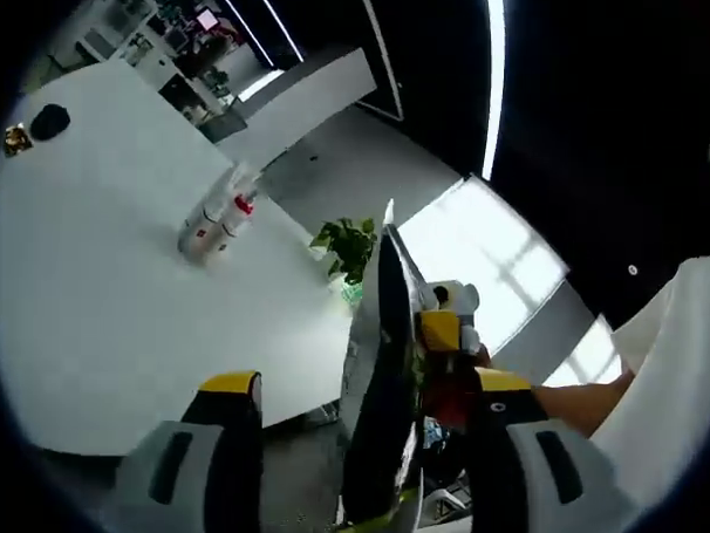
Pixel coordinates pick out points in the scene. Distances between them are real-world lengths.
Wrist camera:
Input: need distance the spot at <553, 273> to the spot at <397, 136>
Answer in a sentence.
Output: A string stretched from the spot at <553, 273> to the spot at <397, 136> would measure 2.76 meters.
Input: What's the distance from my viewpoint to the spot at <400, 106>? Answer in a sentence.
Output: The image puts the spot at <400, 106> at a depth of 2.89 meters.
Input: Can you tell how far the spot at <166, 226> is from the camera? Answer in a sentence.
Output: Measured from the camera, the spot at <166, 226> is 0.34 meters away.
